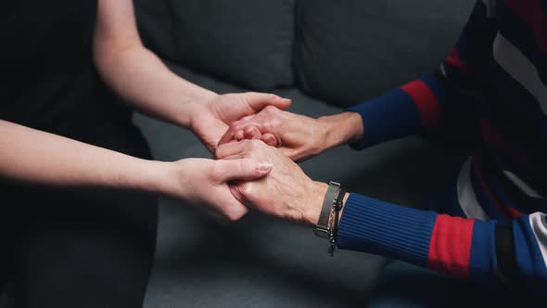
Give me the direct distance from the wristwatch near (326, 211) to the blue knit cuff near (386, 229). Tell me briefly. Roughly 8 centimetres.
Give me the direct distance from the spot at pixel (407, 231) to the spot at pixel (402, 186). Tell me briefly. Roughly 26 centimetres.
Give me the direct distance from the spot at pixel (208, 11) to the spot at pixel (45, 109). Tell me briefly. Roughly 40 centimetres.
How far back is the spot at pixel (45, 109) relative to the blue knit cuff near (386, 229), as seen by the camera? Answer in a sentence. The spot at pixel (45, 109) is farther by 14 centimetres.
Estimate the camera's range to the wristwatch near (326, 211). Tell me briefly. Estimated at 95 centimetres.
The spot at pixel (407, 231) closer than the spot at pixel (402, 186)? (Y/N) Y
